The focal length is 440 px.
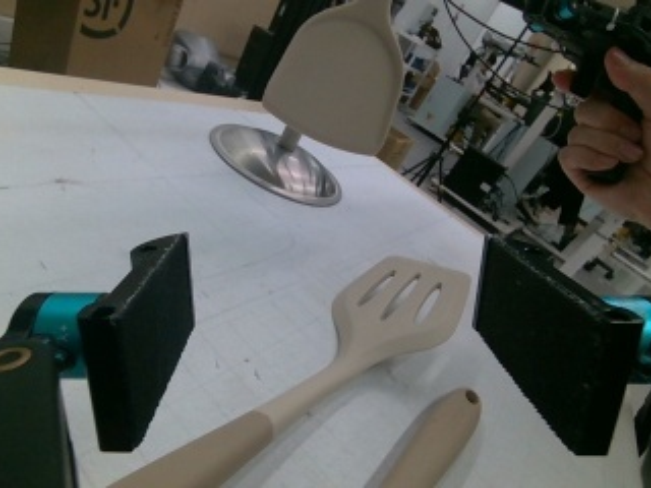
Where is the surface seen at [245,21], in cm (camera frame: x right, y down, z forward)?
(-58.3, -160.8, 313.7)

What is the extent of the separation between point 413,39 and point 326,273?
507.0 cm

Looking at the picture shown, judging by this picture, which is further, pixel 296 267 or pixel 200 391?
pixel 296 267

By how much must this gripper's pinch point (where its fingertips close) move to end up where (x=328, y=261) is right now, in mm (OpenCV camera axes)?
(1, 6, 230)

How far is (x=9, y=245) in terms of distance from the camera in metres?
0.201

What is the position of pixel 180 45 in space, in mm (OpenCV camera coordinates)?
(-766, -1044, 2263)

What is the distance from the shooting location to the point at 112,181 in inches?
11.24

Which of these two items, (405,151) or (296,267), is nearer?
(296,267)

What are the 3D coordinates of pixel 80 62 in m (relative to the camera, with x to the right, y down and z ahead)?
(-0.878, -0.653, 1.511)

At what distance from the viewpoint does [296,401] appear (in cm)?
20.7

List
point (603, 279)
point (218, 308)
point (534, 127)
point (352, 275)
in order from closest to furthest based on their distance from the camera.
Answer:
point (218, 308), point (352, 275), point (534, 127), point (603, 279)

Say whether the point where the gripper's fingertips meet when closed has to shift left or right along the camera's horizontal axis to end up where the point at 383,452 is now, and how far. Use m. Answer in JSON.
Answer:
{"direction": "right", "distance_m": 0.027}

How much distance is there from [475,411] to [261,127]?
0.396 metres

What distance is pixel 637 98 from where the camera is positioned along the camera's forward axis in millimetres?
317

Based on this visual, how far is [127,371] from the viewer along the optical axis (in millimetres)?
66

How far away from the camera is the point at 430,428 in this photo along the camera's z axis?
0.227 metres

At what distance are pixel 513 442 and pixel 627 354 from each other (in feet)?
0.801

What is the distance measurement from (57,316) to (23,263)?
161 mm

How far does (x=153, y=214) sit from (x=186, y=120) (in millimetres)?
185

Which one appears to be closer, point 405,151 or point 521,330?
point 521,330

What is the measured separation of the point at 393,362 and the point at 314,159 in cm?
26.8

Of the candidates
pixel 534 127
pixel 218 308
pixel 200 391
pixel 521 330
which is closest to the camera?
pixel 521 330

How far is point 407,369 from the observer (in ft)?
0.932

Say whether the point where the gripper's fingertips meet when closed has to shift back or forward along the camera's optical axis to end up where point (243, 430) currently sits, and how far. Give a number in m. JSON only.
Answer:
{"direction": "forward", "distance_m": 0.058}

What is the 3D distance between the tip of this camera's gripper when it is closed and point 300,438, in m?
0.119

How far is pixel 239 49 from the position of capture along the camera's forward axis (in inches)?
127.90

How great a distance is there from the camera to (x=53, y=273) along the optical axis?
201mm
